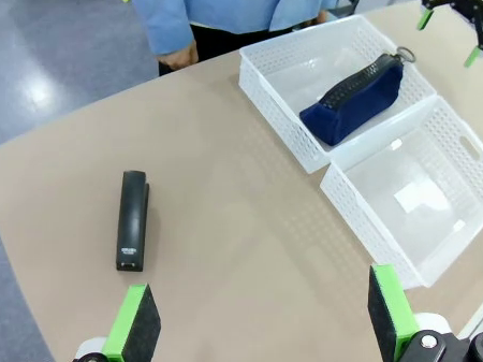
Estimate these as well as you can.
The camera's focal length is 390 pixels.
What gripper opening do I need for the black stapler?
approximately 3.3 cm
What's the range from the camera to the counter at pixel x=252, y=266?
approximately 48.7 cm
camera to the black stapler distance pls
approximately 43.8 cm
